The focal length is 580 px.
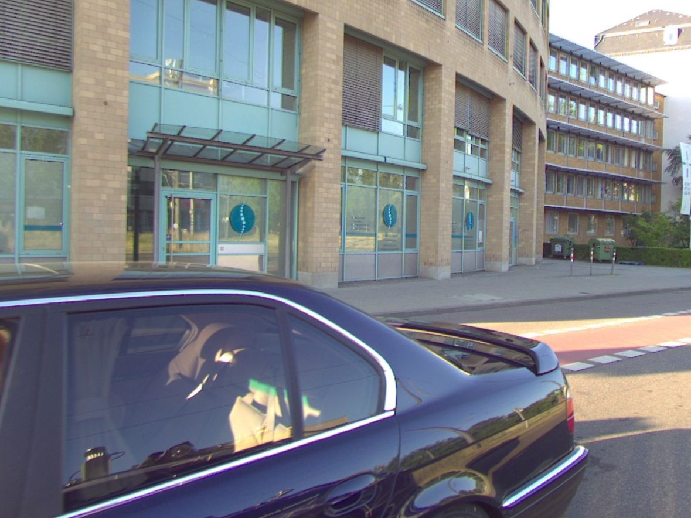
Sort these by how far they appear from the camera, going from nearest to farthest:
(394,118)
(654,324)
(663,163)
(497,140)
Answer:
(654,324), (394,118), (497,140), (663,163)

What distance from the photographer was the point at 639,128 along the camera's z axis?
52.8m

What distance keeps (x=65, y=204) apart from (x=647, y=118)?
55420 millimetres

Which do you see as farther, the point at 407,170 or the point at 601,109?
the point at 601,109

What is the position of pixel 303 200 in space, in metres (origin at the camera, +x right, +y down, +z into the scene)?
(-1.06, -1.46, 15.15)

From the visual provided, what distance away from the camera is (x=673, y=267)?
29.5 metres

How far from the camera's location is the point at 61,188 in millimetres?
11820

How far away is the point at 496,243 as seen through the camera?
76.7 ft

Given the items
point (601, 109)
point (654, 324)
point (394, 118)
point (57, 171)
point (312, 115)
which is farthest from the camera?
point (601, 109)

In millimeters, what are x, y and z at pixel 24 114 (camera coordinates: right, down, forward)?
(-6085, -2659, 11356)

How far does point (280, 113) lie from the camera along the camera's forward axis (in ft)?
48.7

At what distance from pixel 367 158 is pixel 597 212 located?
126 ft

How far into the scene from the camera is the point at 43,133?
1264 centimetres

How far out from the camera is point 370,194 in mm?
17243

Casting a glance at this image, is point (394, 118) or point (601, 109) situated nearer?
point (394, 118)

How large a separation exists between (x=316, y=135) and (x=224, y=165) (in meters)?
2.50

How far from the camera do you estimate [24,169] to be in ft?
37.5

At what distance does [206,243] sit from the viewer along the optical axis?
14.4m

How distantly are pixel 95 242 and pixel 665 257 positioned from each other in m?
31.1

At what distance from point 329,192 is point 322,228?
92 centimetres

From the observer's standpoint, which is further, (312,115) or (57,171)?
(312,115)

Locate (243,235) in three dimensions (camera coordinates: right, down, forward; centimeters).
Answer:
(-248, -55, 1442)

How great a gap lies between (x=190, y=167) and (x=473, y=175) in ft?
38.5
